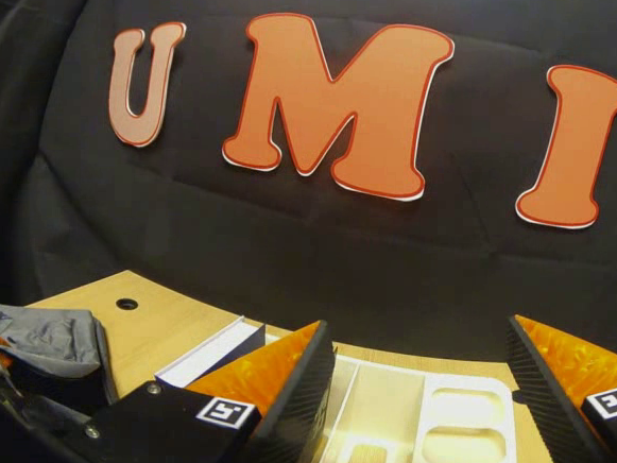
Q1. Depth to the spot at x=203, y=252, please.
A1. about 73.3 cm

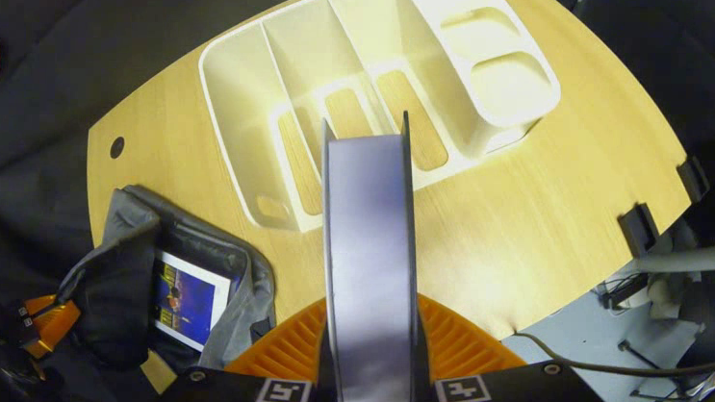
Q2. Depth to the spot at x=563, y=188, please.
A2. about 33.0 cm

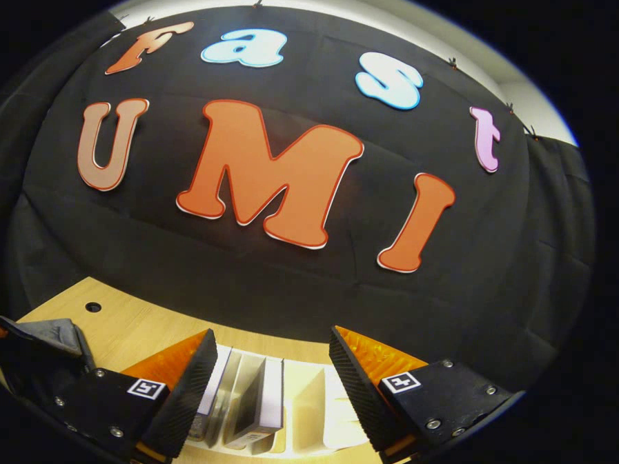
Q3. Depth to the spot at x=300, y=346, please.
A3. about 61.2 cm

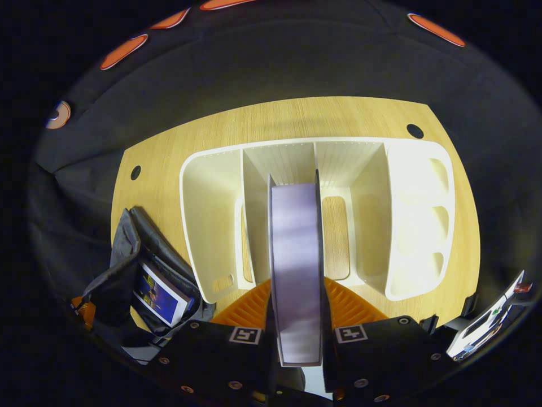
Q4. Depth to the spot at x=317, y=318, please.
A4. about 9.4 cm

